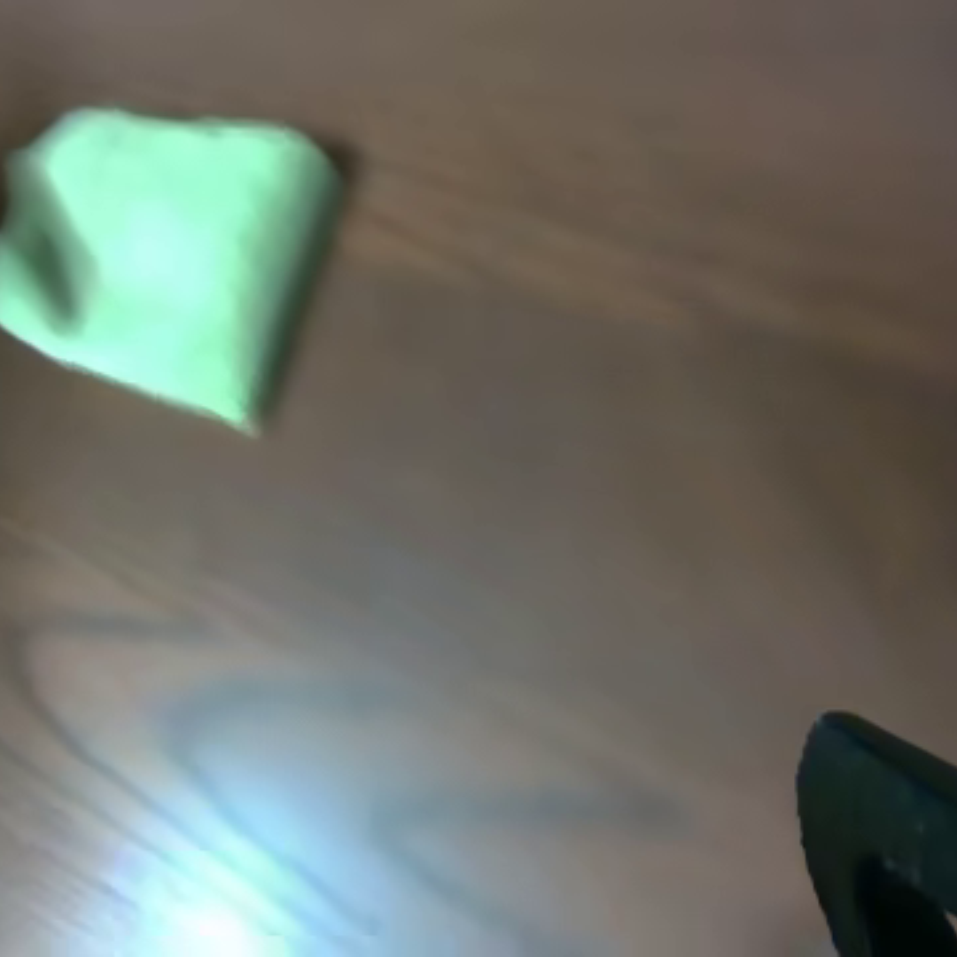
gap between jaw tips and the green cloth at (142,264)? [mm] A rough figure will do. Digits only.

334

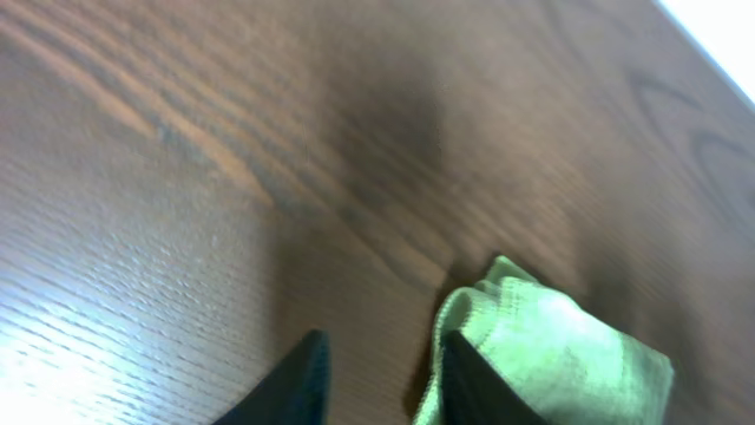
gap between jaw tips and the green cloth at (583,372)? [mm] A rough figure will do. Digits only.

162

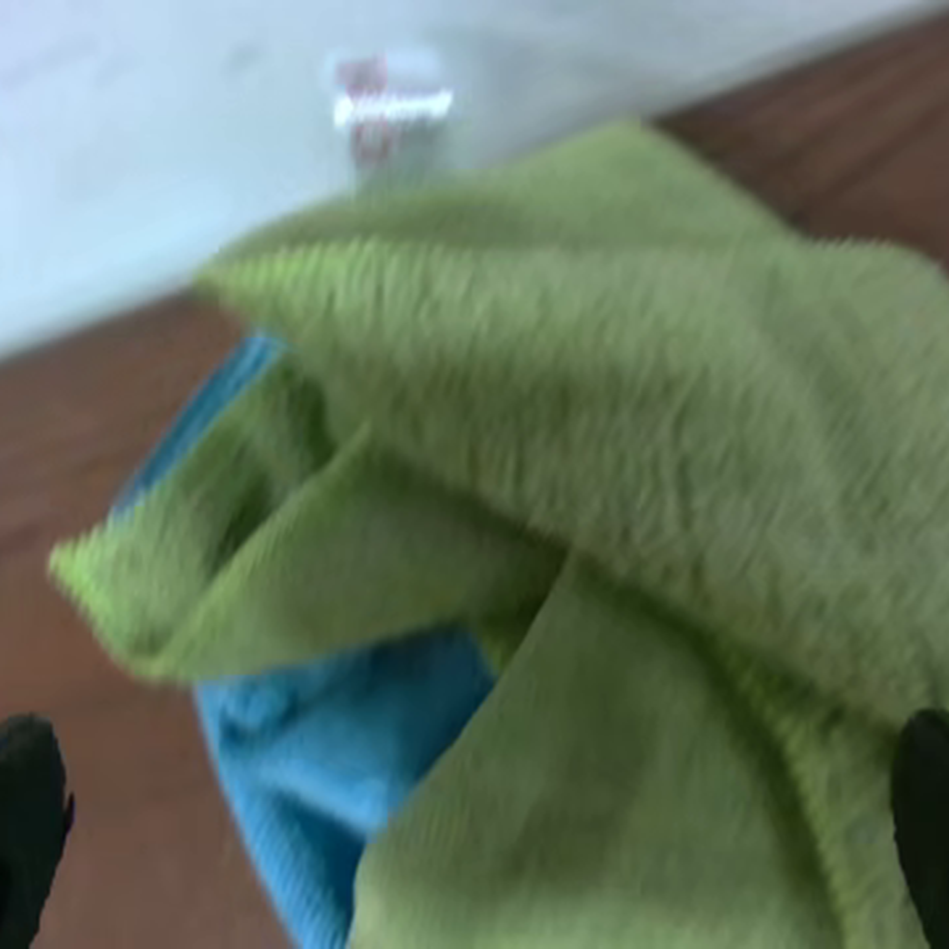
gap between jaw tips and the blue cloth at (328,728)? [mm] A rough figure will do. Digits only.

69

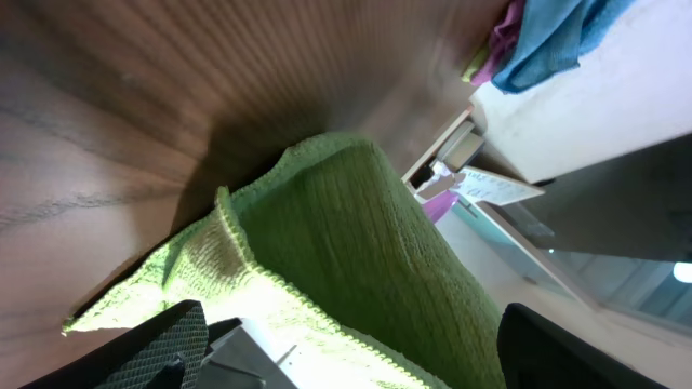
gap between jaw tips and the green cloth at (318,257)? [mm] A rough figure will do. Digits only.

103

